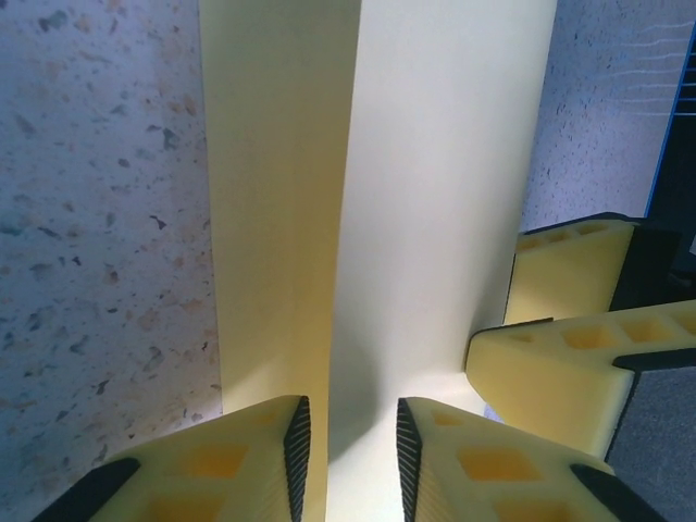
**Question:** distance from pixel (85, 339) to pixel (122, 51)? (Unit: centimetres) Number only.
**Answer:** 4.9

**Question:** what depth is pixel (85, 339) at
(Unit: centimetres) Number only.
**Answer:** 7.4

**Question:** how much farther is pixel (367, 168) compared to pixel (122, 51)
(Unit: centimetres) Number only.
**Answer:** 2.1

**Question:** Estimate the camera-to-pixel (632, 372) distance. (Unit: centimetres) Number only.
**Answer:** 8.5

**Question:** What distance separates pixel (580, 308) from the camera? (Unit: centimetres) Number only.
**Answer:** 15.8

